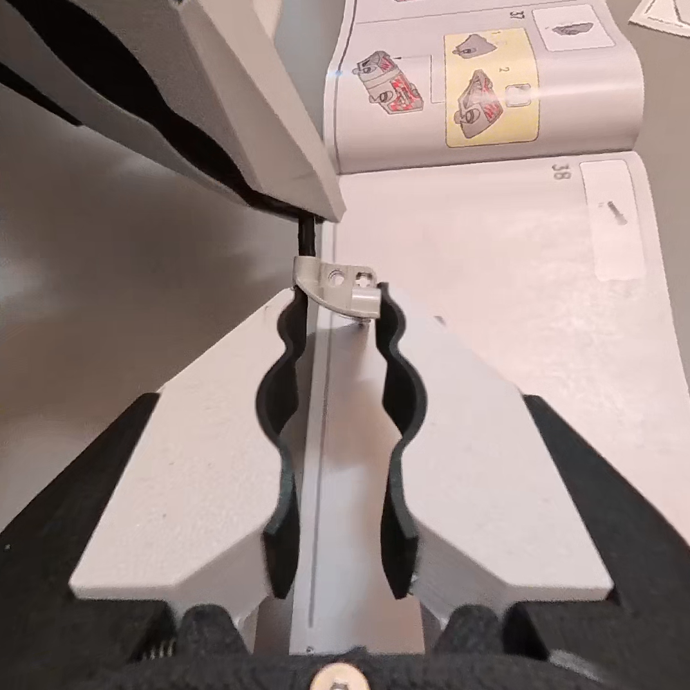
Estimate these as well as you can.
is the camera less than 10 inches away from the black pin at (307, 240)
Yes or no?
Yes
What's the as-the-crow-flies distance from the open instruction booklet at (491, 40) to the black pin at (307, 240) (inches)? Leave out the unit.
7
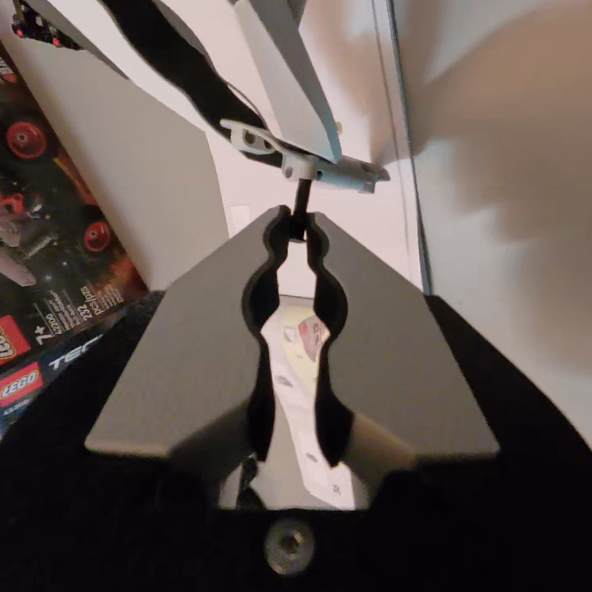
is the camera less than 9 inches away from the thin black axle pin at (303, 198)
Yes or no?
Yes
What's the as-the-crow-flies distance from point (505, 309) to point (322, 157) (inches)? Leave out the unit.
4
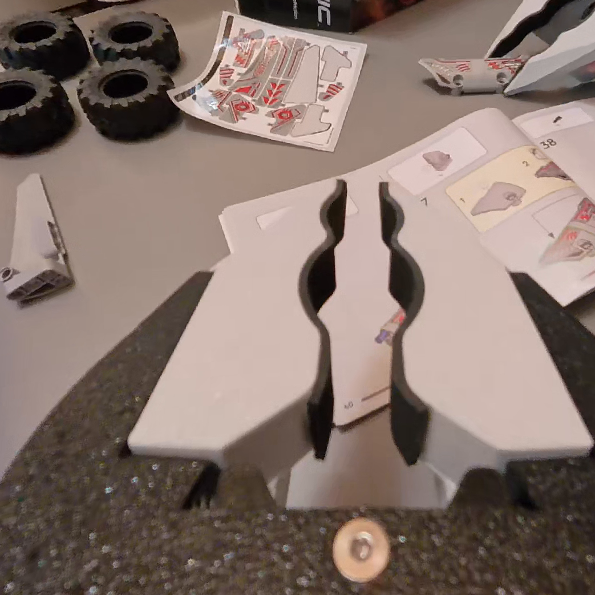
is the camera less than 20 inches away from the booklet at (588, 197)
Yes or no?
Yes
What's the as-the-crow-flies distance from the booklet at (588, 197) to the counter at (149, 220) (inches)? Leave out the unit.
9
